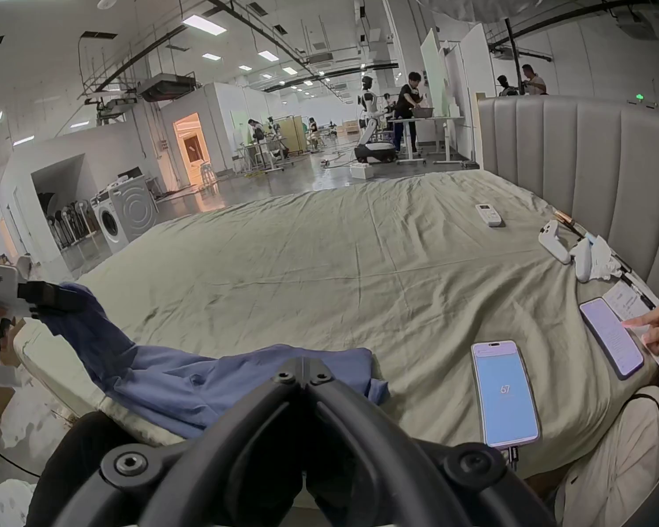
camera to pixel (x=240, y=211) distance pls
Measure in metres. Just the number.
1.115
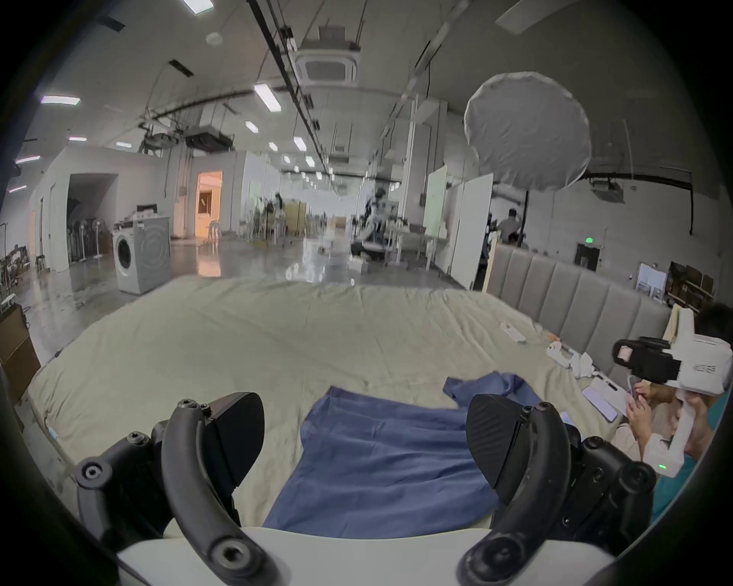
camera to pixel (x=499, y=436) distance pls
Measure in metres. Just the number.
0.067
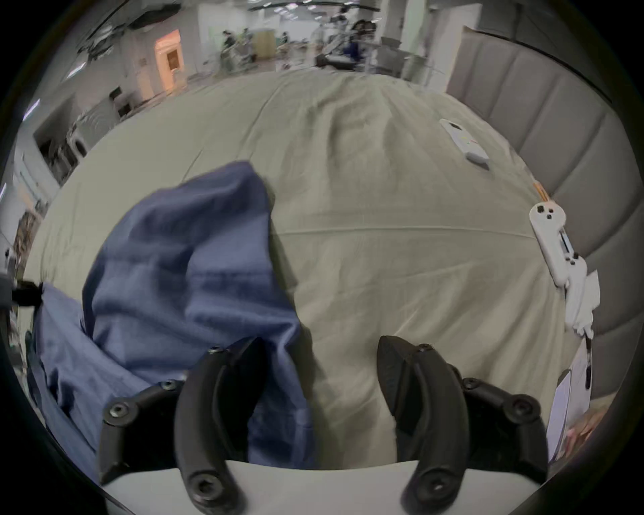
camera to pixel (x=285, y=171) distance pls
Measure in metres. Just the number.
0.192
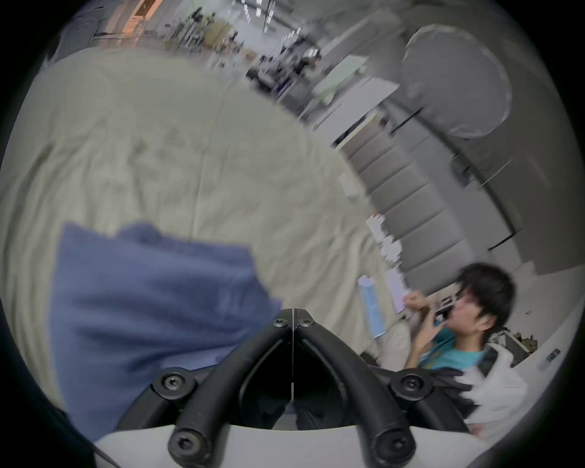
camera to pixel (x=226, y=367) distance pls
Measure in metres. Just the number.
0.051
